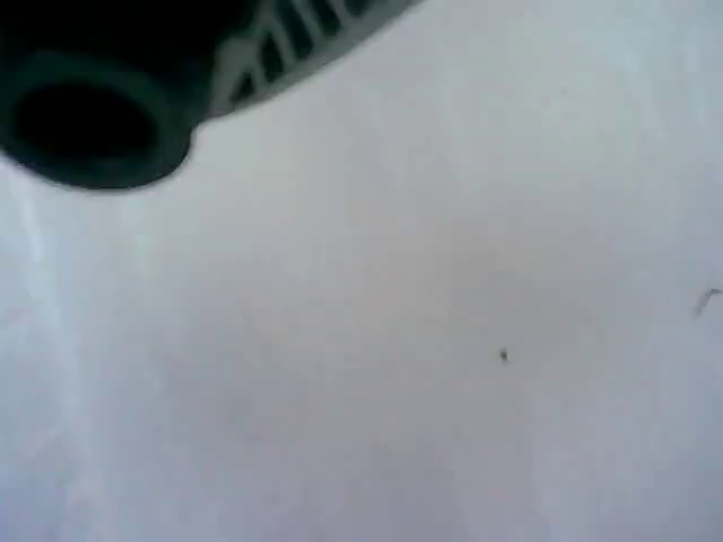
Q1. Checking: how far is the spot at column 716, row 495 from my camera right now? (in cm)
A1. 19.9

